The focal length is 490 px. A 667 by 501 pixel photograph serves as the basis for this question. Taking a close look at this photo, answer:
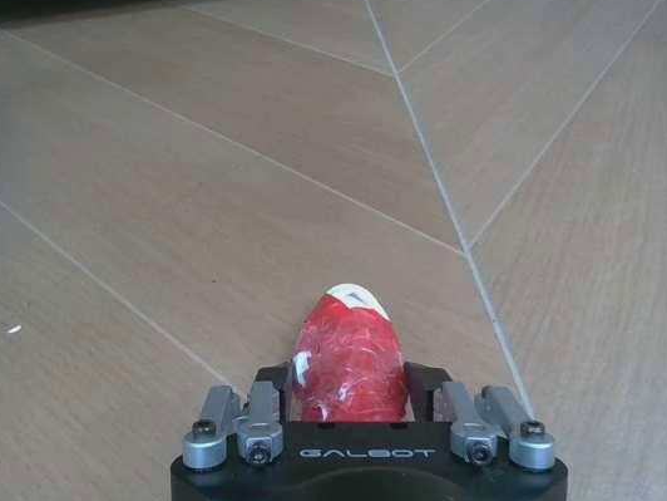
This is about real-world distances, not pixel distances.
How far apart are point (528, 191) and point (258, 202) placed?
0.178m

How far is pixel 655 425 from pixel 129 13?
1.921 feet

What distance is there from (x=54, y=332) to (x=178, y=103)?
222 mm

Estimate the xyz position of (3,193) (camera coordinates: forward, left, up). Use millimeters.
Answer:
(348, 237, 40)

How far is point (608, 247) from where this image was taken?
0.289 metres

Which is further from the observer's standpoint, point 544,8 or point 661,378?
point 544,8

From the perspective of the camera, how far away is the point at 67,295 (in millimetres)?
285

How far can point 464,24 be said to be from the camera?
1.556 ft

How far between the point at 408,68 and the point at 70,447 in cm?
37.2

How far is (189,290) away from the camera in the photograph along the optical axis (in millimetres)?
283

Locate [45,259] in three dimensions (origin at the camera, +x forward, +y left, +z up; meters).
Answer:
(0.304, 0.181, -0.006)

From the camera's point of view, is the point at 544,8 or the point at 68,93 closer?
the point at 68,93

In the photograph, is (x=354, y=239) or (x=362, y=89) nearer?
(x=354, y=239)

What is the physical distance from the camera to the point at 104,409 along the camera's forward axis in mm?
238

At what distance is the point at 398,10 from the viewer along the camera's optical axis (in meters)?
0.499

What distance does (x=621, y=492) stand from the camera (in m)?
0.204

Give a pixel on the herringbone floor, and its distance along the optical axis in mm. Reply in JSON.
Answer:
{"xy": [183, 212], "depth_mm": 325}

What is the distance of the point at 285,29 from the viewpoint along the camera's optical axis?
486 mm
